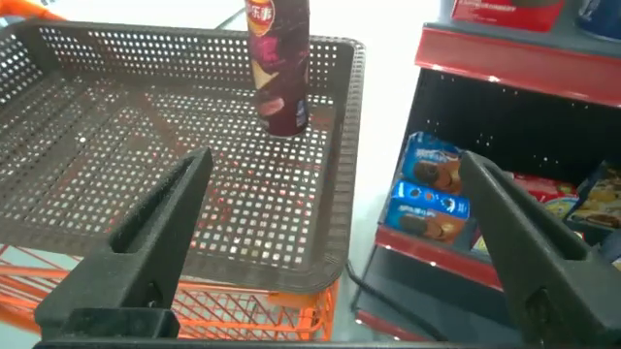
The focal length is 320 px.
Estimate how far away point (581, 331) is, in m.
0.069
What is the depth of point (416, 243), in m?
0.589
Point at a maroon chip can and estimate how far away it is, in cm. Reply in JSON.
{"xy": [279, 63], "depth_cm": 32.1}
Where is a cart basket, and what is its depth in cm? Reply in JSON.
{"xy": [146, 126], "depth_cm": 42.1}
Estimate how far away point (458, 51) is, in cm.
32.8
